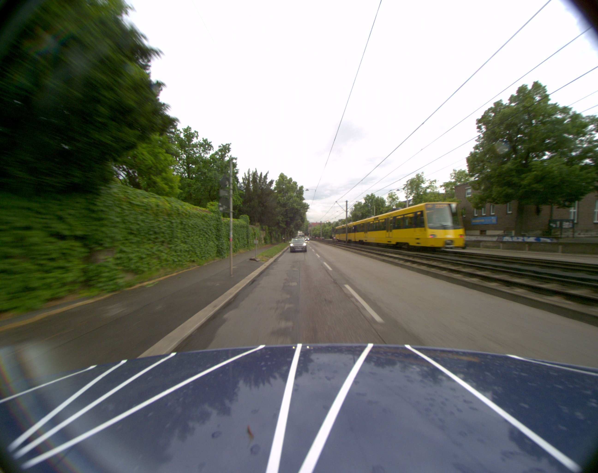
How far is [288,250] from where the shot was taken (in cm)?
2498

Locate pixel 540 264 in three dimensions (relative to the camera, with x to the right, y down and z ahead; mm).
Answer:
(10477, 1131, 9146)

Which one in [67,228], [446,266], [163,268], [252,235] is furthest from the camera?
[252,235]

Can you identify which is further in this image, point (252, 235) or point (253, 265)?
point (252, 235)

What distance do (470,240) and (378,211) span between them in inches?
2113

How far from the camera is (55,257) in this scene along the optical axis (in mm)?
4349

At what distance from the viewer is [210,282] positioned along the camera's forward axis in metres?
7.43

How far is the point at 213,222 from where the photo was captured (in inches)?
502

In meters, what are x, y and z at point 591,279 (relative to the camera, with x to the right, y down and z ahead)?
(8.95, 1.24, 6.45)

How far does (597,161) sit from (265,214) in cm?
3389

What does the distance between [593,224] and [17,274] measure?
1780 inches

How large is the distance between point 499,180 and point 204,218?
27.1 m

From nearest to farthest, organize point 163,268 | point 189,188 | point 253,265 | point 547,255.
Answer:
point 163,268, point 253,265, point 547,255, point 189,188

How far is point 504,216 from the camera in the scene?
27336mm

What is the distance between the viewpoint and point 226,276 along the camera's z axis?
8561mm

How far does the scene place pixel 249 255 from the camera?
1710 centimetres

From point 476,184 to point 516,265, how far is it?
70.4 feet

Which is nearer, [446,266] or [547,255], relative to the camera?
[446,266]

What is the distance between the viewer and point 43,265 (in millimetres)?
4079

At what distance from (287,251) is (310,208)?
693 inches

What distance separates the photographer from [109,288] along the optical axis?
5221 millimetres

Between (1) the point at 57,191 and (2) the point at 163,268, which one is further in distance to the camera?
(2) the point at 163,268

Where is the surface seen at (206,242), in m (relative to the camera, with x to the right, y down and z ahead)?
(-5.18, 0.20, 11.67)
